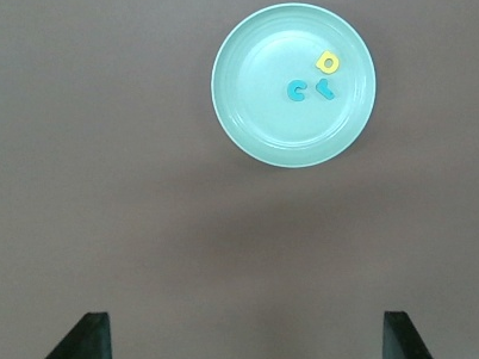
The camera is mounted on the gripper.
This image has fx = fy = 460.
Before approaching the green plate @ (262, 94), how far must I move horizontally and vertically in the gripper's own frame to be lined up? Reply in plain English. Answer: You'd move 0.009 metres left and 0.091 metres up.
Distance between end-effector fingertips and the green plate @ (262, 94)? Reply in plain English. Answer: roughly 0.430 metres
